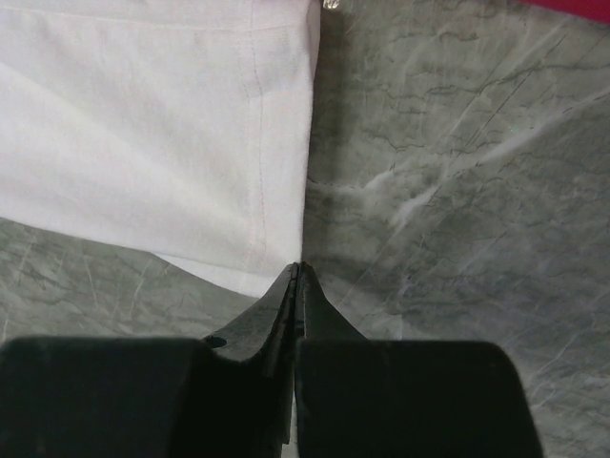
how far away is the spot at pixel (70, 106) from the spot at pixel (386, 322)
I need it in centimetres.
The estimated distance from the spot at pixel (70, 106) to the spot at pixel (386, 322) is 16.9 centimetres.
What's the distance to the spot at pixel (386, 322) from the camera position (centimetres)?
From the viewpoint of this photo, the spot at pixel (386, 322) is 16.2 centimetres away.
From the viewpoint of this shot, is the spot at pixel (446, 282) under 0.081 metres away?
No
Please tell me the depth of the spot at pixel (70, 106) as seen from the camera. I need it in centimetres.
Looking through the camera, the spot at pixel (70, 106) is about 16.5 centimetres away.
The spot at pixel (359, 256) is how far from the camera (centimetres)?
In camera coordinates, the spot at pixel (359, 256) has a depth of 15.3 centimetres.
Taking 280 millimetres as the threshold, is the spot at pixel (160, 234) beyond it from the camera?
No
